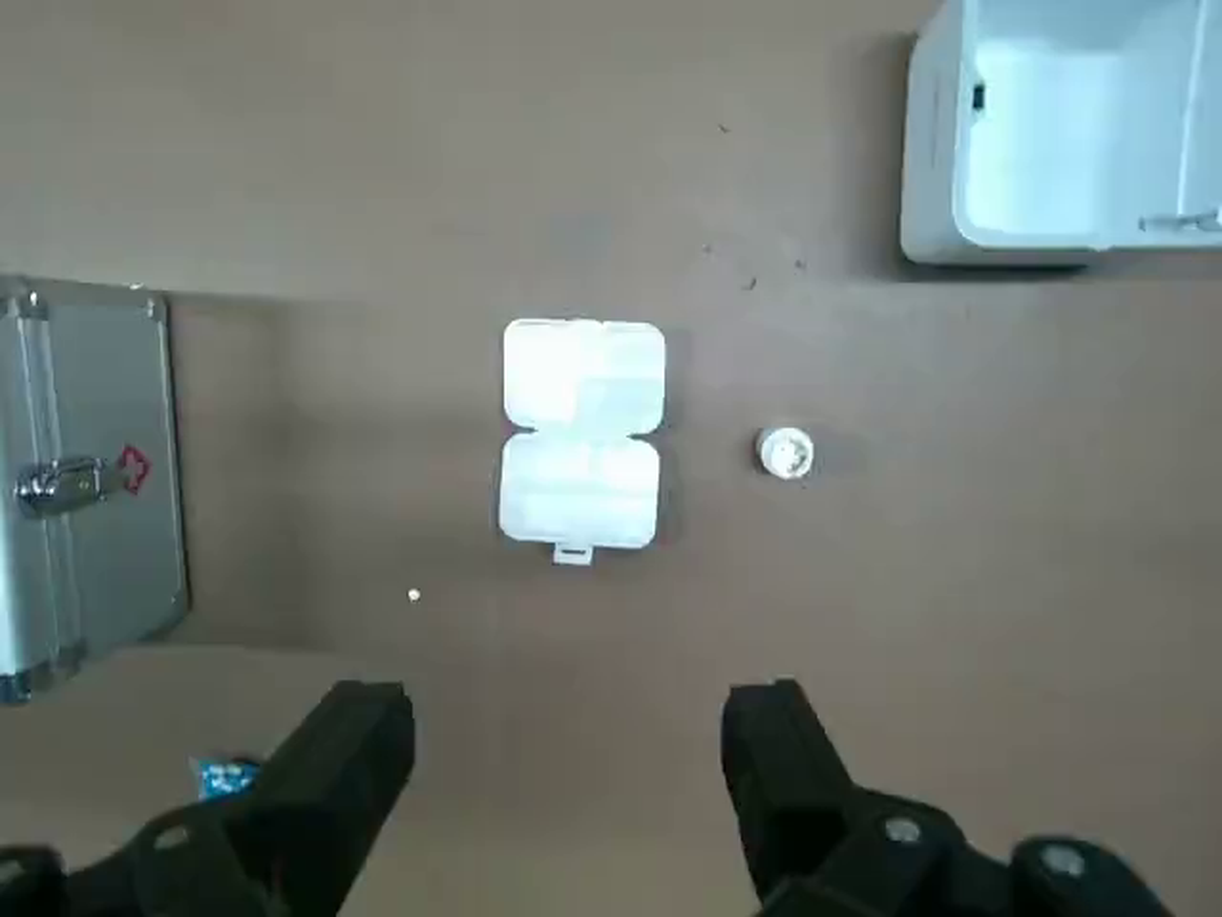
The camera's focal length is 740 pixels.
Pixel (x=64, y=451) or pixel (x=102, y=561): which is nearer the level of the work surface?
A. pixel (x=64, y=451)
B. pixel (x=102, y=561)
B. pixel (x=102, y=561)
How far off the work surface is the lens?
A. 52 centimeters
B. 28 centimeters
A. 52 centimeters
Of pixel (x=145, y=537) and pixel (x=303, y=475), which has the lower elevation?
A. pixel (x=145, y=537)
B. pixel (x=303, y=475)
B. pixel (x=303, y=475)
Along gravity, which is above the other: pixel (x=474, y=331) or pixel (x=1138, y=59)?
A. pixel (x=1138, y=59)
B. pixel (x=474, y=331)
A. pixel (x=1138, y=59)
